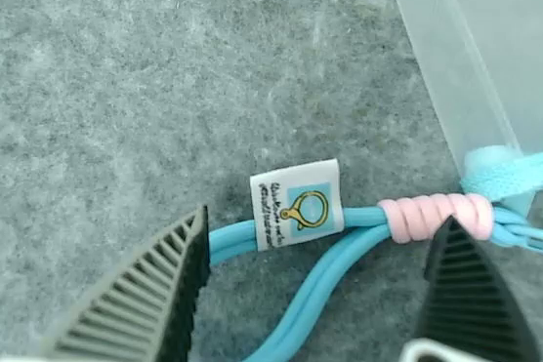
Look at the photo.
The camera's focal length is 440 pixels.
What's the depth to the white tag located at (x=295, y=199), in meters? 0.134
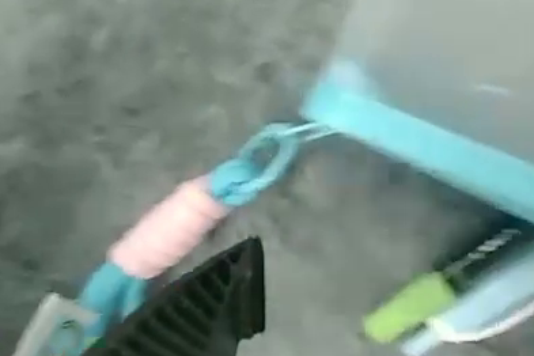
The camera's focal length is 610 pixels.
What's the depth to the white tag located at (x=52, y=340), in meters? 0.172
